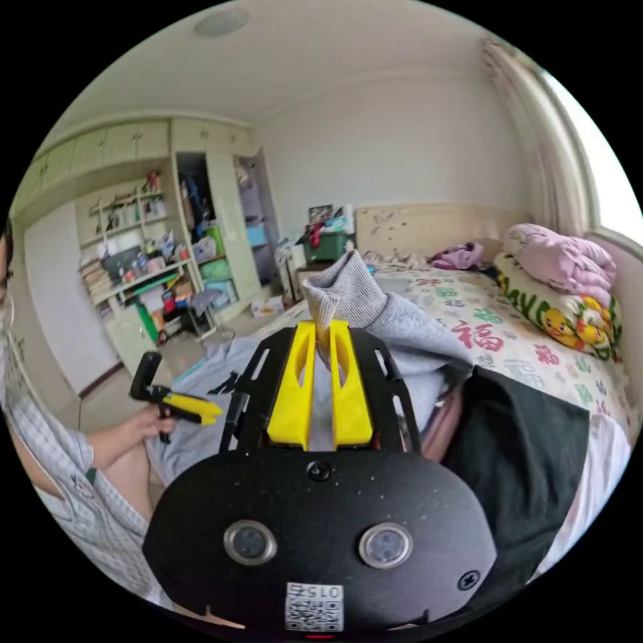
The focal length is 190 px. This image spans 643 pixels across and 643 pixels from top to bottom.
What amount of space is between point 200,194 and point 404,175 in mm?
2660

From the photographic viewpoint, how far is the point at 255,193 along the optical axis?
268.1 centimetres

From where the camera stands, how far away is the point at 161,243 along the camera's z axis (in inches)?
78.39

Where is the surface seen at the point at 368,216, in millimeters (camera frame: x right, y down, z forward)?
(634, -1387, 2098)

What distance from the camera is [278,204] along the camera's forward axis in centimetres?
265.0

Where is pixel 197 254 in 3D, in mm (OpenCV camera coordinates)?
(-1602, -964, 2140)

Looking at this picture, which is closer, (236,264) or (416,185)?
(416,185)

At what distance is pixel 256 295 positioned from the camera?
3.050 metres

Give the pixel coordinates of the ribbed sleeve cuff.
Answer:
(345,288)

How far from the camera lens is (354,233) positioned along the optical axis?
2281mm

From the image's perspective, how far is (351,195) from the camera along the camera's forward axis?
2.098 meters

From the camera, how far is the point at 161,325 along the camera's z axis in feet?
6.845

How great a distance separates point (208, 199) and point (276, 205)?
3.535ft

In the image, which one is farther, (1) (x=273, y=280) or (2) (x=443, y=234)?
(1) (x=273, y=280)

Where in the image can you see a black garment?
(522,435)

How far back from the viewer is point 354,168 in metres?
1.907

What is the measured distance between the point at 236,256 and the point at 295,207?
116.4 cm

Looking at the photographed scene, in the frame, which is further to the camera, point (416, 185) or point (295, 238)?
point (295, 238)

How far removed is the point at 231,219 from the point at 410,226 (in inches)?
95.96
